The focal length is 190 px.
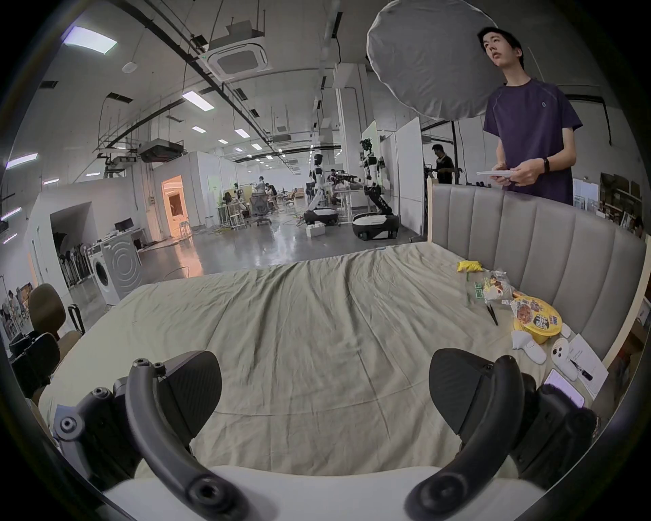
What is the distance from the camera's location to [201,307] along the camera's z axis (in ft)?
2.135

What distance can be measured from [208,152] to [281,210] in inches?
162.29

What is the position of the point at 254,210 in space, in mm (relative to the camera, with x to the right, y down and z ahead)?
(-1951, -1373, 4887)

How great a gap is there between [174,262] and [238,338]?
13.094 feet

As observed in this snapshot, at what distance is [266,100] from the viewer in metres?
5.239

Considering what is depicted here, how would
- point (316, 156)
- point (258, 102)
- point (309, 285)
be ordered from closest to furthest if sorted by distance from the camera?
point (309, 285), point (316, 156), point (258, 102)

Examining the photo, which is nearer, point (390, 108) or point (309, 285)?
point (309, 285)

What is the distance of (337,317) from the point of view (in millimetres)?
551

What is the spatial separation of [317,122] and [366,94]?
2.240 meters

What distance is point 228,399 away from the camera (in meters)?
0.302

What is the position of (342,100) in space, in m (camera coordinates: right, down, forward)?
(0.509, -5.005, 4.635)

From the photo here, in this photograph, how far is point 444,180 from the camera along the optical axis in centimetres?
315.4

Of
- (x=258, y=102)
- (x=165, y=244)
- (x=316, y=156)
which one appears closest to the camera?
(x=316, y=156)

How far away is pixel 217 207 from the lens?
5.985 m

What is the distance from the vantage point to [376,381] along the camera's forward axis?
13.30 inches

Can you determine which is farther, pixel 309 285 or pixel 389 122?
pixel 389 122

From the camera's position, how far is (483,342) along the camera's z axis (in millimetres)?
356

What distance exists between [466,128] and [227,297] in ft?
30.627

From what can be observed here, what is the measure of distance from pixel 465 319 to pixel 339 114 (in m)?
6.667

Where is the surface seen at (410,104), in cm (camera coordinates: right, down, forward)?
(50.7, -93.4, 82.6)

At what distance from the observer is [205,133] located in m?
5.461

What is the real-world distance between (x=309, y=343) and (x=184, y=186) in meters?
7.717

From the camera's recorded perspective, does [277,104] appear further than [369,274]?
Yes
